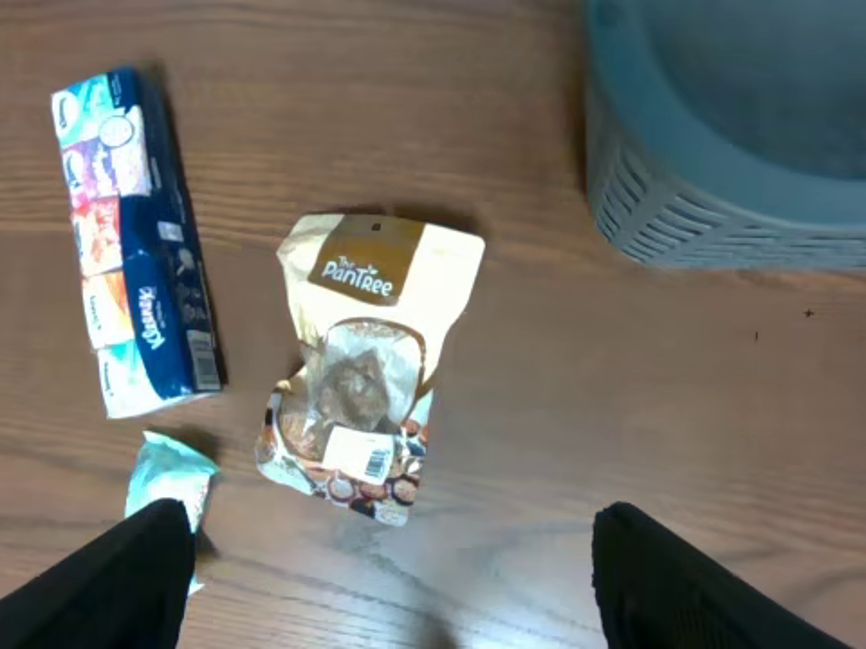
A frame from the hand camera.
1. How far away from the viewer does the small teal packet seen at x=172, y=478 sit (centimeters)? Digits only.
42.4
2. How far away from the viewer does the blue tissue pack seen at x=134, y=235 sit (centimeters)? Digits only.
42.9
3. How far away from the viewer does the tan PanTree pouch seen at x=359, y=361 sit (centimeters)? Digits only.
43.3
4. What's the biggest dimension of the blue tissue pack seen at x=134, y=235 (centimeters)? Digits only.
26.5
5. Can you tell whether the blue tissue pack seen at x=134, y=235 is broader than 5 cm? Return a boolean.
True
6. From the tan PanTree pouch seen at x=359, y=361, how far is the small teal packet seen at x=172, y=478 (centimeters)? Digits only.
16.1
